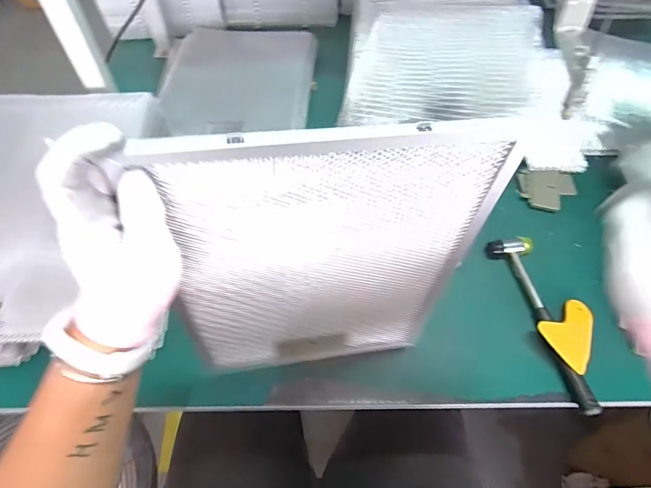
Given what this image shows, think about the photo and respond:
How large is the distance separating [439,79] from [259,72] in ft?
1.098

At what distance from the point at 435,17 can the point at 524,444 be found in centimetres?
109.5

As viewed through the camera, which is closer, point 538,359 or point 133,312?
point 133,312

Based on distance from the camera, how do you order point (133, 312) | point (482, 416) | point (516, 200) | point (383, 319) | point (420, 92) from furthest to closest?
1. point (482, 416)
2. point (516, 200)
3. point (420, 92)
4. point (383, 319)
5. point (133, 312)

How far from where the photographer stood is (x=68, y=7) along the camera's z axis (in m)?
0.497

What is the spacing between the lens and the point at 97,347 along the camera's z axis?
0.869 feet

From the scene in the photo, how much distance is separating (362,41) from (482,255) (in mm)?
391

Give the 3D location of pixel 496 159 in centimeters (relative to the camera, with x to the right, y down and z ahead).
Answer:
(11.3, -5.6, 27.5)

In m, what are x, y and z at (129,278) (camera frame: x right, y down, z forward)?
(-0.127, 0.022, 0.253)

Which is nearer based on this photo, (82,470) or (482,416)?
(82,470)

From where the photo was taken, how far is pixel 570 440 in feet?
3.605

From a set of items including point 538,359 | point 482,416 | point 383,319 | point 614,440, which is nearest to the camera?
point 383,319

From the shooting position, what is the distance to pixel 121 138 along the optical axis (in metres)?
0.210

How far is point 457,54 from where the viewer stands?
0.644 m

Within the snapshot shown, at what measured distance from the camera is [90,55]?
0.554m

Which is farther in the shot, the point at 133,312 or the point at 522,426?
the point at 522,426

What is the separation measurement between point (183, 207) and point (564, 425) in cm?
120.7

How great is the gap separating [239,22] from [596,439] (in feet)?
4.283

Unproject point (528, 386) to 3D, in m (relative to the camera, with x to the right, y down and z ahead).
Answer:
(0.263, 0.187, 0.543)

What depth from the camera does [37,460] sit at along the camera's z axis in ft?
0.884

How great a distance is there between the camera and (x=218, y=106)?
0.695 metres

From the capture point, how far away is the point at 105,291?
0.255 meters

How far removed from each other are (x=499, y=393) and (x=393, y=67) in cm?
50.5
